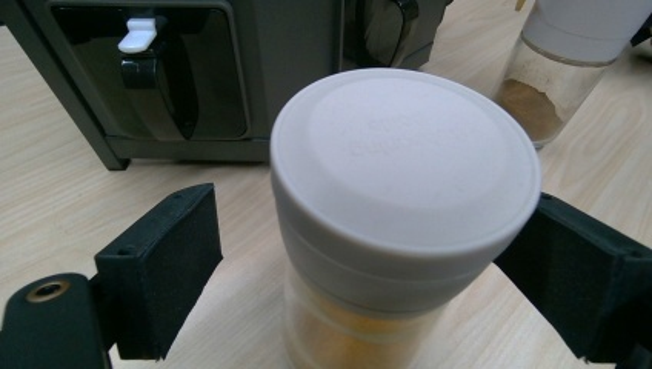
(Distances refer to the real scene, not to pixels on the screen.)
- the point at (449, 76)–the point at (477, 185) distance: 29.9 cm
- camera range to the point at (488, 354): 16.7 cm
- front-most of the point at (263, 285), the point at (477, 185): the point at (477, 185)
